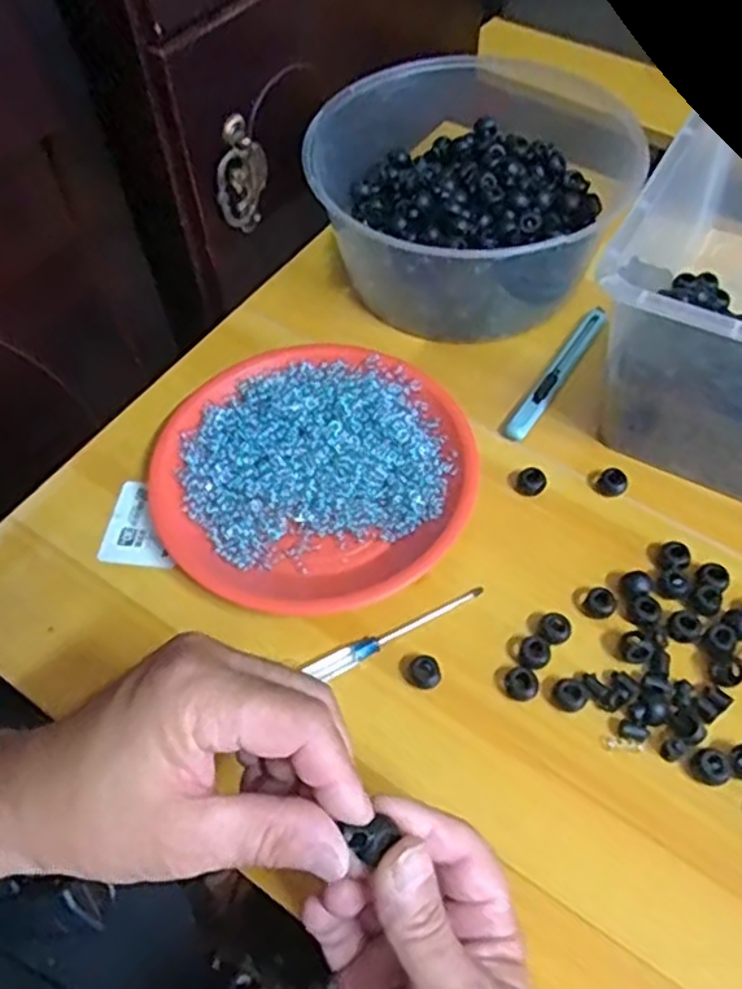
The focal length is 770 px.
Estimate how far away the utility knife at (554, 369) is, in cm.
54.0
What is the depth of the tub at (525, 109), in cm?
58.9
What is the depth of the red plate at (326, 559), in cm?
49.2
